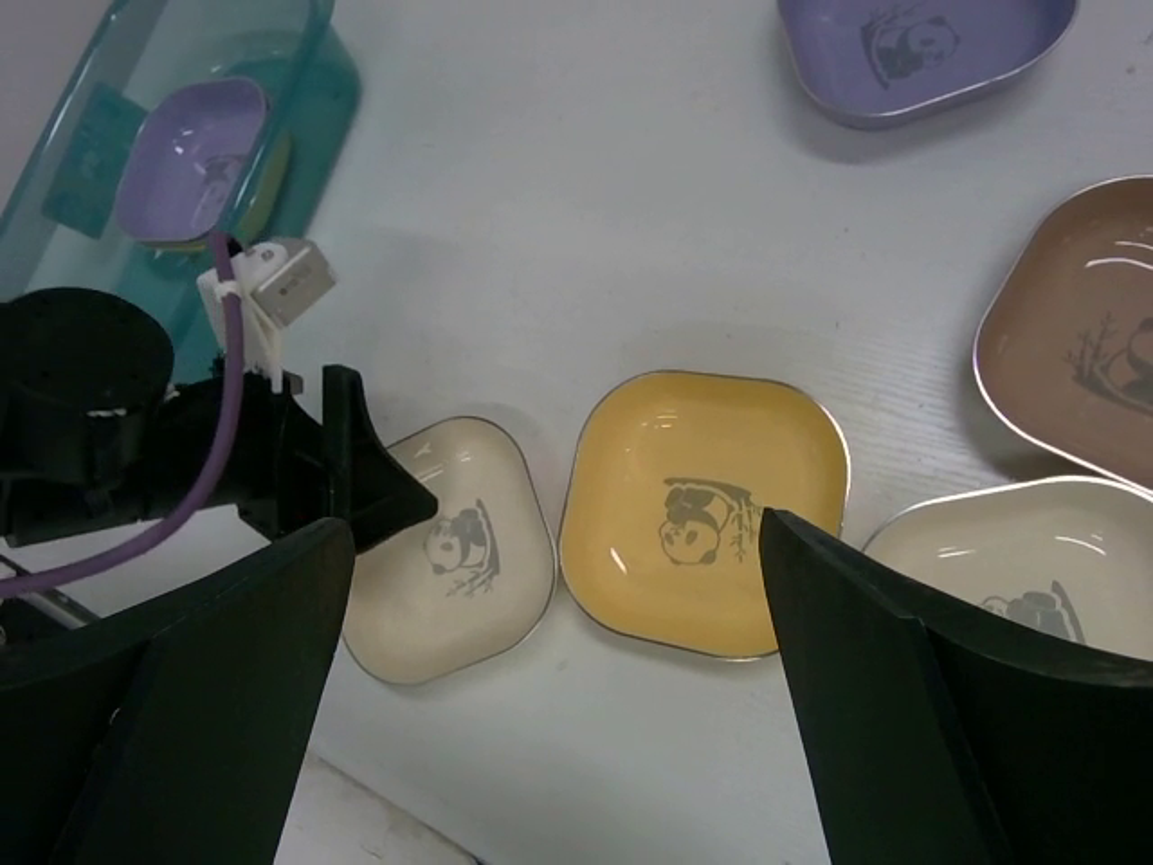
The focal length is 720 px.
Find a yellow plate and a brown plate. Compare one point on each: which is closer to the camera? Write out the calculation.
Yellow plate: at (687, 451), depth ≈ 40.5 cm
Brown plate: at (1063, 352), depth ≈ 35.1 cm
Comparison: 35.1 < 40.5
Closer: brown plate
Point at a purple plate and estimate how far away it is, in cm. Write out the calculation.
Location: (193, 143)
Opposite edges: (146, 242), (224, 80)
Span in pixels = sqrt((224 - 146)^2 + (242 - 80)^2) = 180 px
Real span ≈ 14.6 cm
Distance from the camera = focal length * real span / span in pixels = 720 * 14.6 / 180 = 58.4 cm
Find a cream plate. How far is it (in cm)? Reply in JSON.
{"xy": [445, 595], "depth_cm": 44.0}
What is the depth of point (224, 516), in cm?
52.0
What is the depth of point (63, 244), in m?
0.602
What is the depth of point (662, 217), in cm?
45.3
